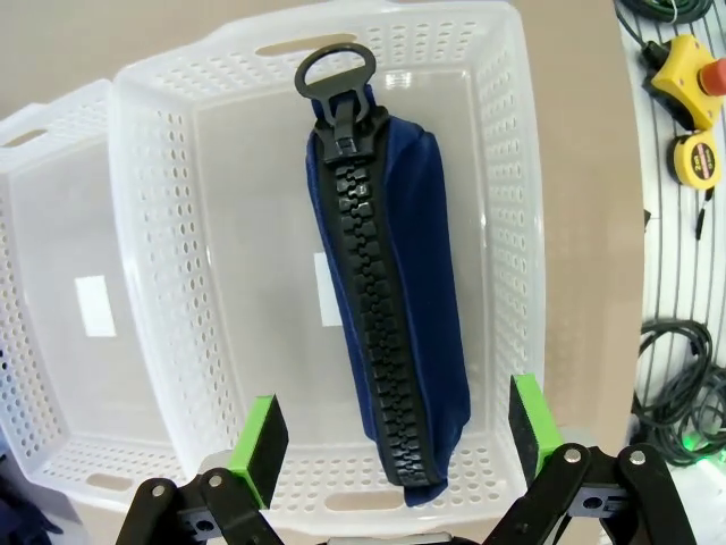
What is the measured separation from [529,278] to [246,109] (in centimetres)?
19.9

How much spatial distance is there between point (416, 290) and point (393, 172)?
58 millimetres

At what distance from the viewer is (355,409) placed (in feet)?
0.943

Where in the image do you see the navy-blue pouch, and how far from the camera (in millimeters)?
(391,318), 172 millimeters

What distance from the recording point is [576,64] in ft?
0.745

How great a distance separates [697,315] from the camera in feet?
1.282

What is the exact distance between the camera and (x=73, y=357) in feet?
0.973

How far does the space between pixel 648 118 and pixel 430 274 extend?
35.0 cm

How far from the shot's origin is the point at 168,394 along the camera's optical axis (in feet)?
0.710

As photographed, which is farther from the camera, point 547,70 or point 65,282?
point 65,282

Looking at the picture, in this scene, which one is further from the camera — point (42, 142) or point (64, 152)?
point (64, 152)

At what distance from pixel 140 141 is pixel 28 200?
6.97 inches

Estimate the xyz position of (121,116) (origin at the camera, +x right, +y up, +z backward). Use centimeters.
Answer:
(-13.3, 8.9, -18.5)

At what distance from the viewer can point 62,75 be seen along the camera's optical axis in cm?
24.4

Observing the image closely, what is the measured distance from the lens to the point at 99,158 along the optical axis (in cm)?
25.6

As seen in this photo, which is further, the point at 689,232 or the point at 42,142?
the point at 689,232

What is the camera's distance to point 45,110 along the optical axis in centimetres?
18.0

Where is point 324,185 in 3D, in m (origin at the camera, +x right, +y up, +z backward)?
(-0.017, 0.039, -0.168)
